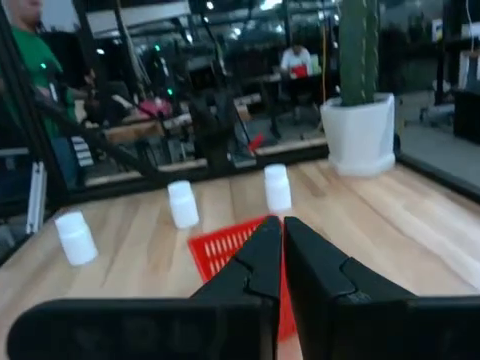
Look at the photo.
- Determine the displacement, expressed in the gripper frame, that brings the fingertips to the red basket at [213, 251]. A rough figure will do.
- left: 0.06 metres, down: 0.16 metres, forward: 0.24 metres
